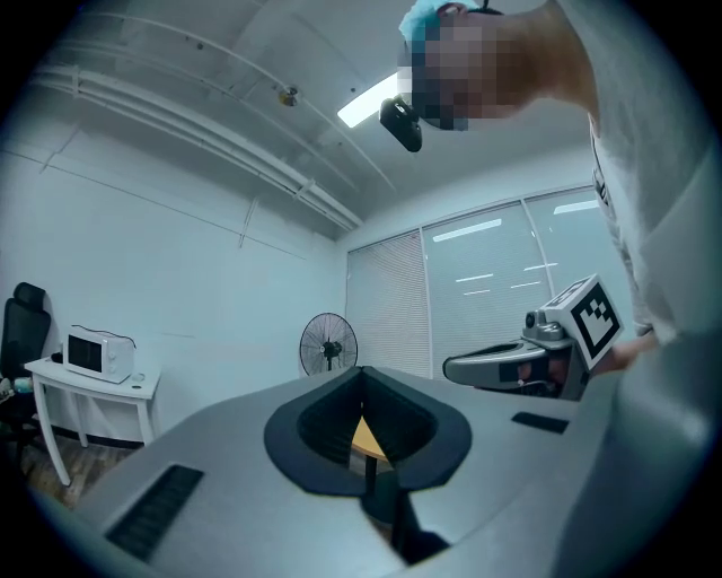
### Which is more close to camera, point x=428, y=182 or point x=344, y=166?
point x=428, y=182

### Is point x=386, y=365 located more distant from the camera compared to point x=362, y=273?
No

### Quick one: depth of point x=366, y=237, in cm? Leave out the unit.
237

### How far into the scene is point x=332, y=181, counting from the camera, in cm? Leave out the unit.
251

